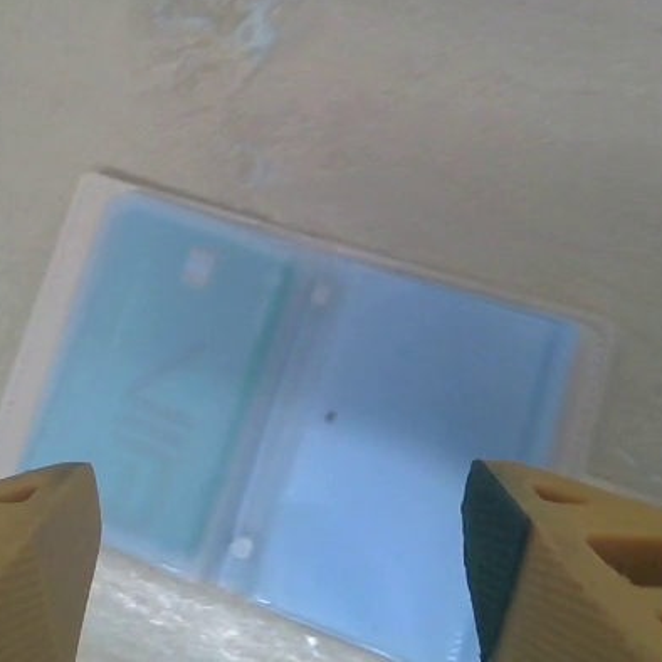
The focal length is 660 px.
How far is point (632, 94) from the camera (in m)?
0.188
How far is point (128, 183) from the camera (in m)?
0.207
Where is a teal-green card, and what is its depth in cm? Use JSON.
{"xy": [167, 402], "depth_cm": 19.0}
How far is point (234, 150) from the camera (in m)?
0.204
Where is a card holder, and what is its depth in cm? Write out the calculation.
Pixel: (419, 429)
Edge pixels: (237, 594), (355, 251)
Size in pixels = sqrt((355 - 237)**2 + (594 - 251)**2) = 363 px
Actual size ~ 10.1 cm
Distance from the camera = focal length * actual size / size in pixels = 660 * 10.1 / 363 = 18.4 cm
